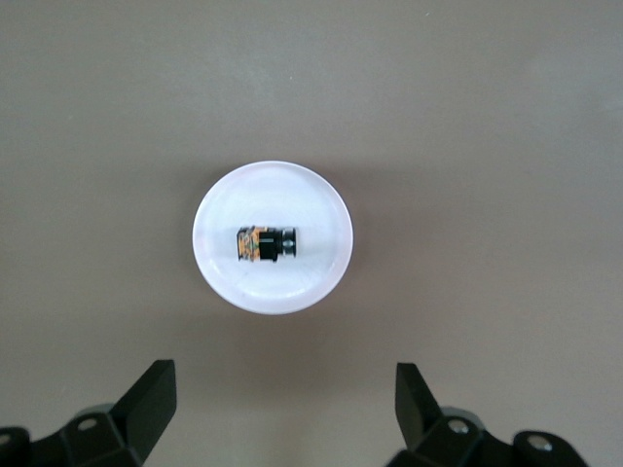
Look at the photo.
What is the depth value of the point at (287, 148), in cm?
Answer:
43.0
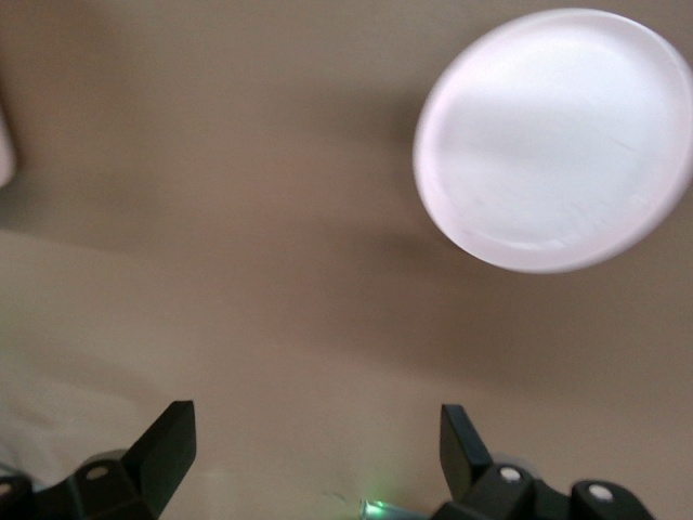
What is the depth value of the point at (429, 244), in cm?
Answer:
37.3
